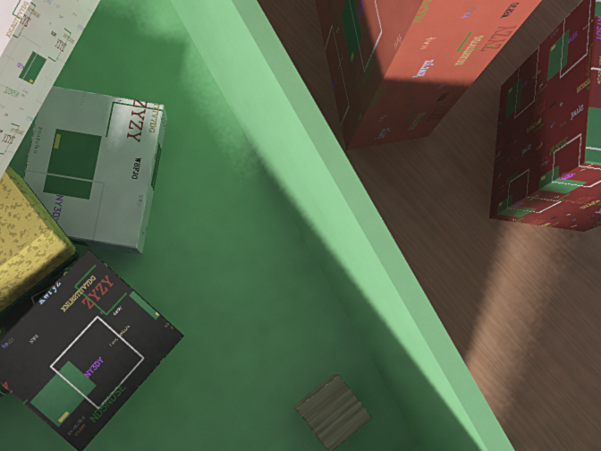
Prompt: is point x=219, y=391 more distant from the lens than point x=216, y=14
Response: yes

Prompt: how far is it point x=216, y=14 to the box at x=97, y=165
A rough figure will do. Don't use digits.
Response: five inches

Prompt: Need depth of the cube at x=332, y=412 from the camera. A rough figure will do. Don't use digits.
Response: nineteen inches

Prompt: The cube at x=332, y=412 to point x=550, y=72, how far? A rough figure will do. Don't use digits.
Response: nine inches

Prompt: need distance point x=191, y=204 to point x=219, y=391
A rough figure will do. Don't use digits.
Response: five inches

